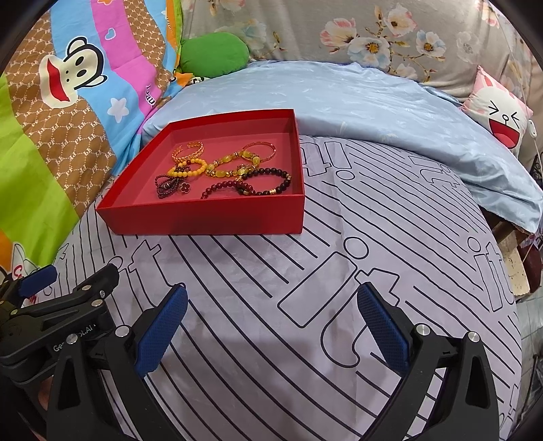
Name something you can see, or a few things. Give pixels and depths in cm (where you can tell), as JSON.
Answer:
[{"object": "dark purple strand", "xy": [166, 185]}, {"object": "yellow stone bracelet", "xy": [230, 166]}, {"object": "green cushion", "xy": [213, 54], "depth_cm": 67.1}, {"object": "pink cartoon cushion", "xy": [498, 109]}, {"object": "shallow red box", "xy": [210, 217], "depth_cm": 18.9}, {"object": "small red flower ring", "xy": [185, 188]}]

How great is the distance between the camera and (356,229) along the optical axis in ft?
0.670

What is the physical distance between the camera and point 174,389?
11.5 cm

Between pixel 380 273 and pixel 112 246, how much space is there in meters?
0.305

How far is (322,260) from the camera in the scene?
185mm

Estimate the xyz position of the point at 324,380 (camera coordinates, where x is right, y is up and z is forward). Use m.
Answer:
(0.037, -0.109, 0.119)

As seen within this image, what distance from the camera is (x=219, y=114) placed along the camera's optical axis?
13.00 inches

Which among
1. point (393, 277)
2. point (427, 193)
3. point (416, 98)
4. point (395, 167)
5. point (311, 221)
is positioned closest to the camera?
point (393, 277)

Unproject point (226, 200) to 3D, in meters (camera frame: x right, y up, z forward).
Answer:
(-0.038, 0.023, 0.171)

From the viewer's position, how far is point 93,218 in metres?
0.246

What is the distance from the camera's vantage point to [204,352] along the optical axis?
0.449 ft

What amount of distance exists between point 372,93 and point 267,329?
64.7 centimetres

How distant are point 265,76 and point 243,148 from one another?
523 mm

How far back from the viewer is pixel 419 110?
1.380 ft

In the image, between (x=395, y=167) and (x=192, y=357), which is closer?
(x=192, y=357)

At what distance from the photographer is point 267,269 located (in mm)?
183

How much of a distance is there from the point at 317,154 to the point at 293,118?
0.249 feet

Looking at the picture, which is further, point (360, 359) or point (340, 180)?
point (340, 180)
